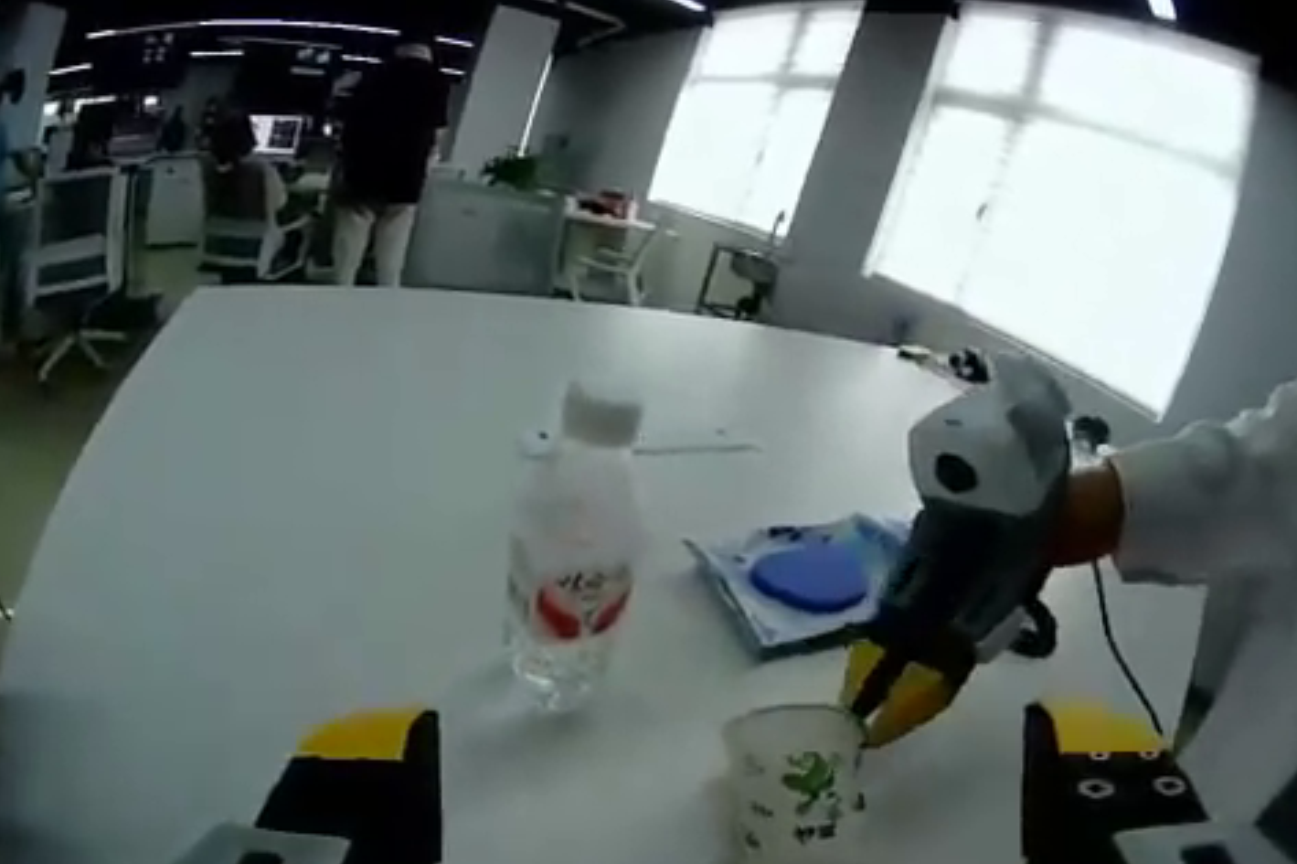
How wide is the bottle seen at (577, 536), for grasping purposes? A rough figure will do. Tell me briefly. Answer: Looks like 2 inches.
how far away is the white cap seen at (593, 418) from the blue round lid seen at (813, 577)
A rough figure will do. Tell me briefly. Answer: 11 inches
